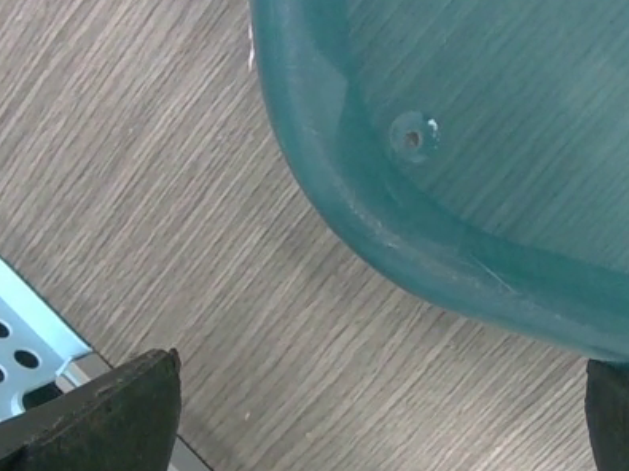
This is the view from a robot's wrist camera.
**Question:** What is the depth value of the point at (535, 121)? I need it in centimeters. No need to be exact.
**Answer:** The depth is 20 centimeters.

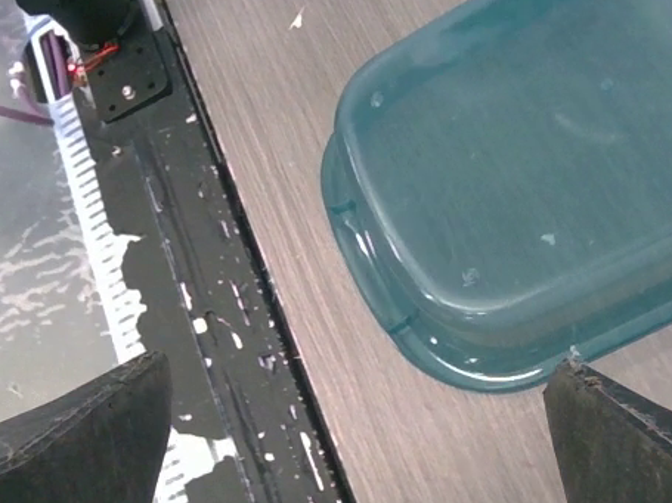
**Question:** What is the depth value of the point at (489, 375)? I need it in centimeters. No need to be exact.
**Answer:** The depth is 41 centimeters.

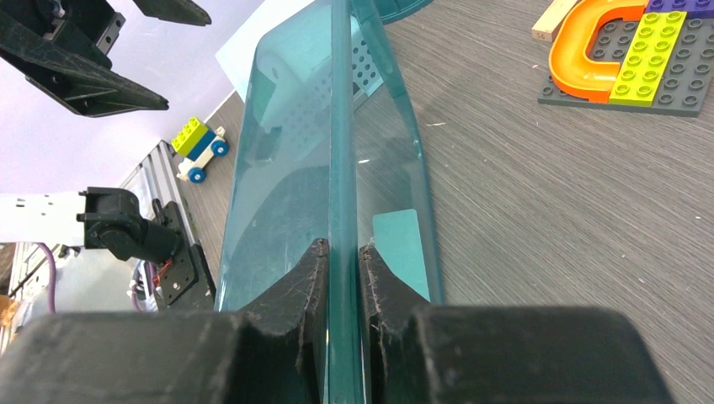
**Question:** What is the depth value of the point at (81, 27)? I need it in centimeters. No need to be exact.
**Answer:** The depth is 31 centimeters.

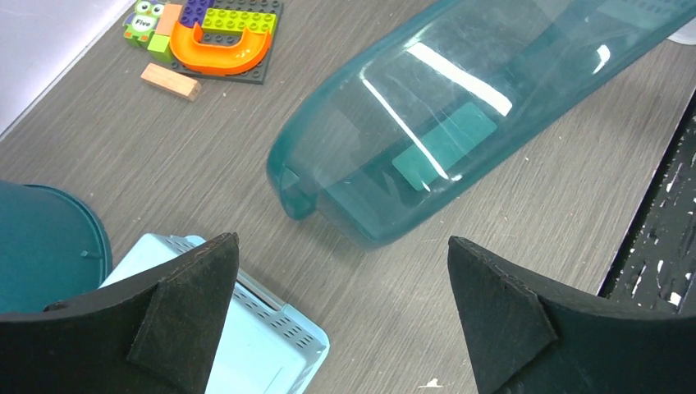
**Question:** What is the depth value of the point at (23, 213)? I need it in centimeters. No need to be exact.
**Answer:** The depth is 34 centimeters.

